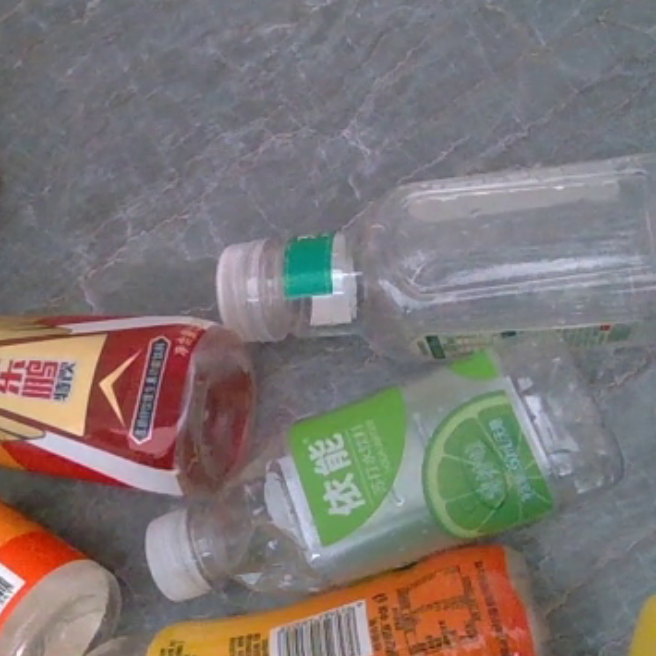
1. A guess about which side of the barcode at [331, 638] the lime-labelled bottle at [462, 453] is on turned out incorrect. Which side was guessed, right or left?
left
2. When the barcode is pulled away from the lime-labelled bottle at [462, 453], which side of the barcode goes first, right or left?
left
